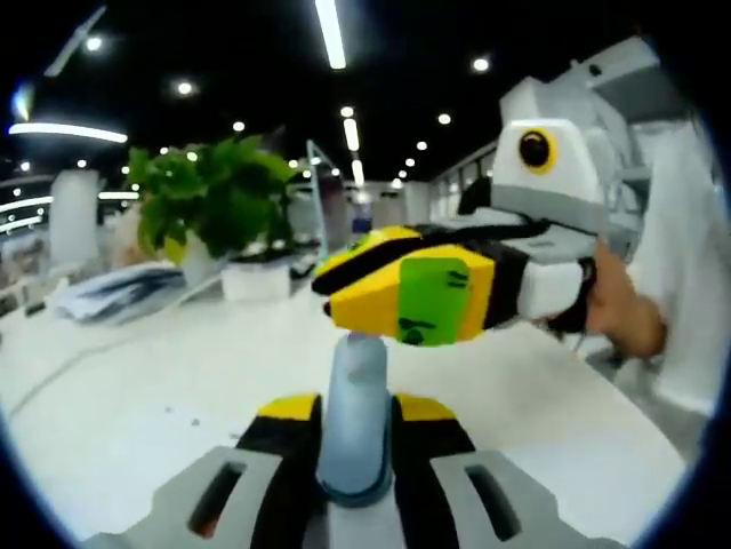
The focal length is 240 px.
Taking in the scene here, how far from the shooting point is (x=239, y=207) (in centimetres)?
28.5

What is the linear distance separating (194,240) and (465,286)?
38.0cm

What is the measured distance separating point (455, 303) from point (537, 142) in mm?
110

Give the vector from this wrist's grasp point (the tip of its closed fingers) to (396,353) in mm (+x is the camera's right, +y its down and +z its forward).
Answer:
(28, 7, 67)

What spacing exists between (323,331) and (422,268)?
0.611ft

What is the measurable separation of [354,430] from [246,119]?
4473 mm

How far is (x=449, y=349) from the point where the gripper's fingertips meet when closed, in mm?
105

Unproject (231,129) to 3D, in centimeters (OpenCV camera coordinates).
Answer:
(-236.3, -269.0, 318.3)

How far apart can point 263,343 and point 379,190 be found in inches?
246.29

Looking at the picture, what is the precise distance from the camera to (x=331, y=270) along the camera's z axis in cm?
9.5

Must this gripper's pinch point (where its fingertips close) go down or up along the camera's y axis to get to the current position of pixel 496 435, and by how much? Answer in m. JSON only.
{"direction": "down", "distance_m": 0.030}

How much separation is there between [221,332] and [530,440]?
27.0 centimetres

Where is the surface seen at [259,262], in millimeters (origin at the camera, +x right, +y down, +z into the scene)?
(-140, -27, 301)

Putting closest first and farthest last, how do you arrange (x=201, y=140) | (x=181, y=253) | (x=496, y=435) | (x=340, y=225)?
(x=496, y=435) < (x=181, y=253) < (x=340, y=225) < (x=201, y=140)

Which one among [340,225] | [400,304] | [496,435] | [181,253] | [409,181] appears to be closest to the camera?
[400,304]

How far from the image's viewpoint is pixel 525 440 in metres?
0.09

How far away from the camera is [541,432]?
8.9cm

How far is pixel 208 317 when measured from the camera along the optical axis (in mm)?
251

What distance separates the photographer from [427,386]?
0.487 ft

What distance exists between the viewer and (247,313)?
269 millimetres

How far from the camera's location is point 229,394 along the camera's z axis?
0.420 feet

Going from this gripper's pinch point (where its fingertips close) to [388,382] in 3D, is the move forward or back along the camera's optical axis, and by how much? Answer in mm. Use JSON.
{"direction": "forward", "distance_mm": 29}

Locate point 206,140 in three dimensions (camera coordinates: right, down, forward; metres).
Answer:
(-2.981, -2.668, 3.248)

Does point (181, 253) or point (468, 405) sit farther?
point (181, 253)

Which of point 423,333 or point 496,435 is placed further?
point 496,435

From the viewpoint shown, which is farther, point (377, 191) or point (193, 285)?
point (377, 191)

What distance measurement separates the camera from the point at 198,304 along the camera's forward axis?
0.961ft
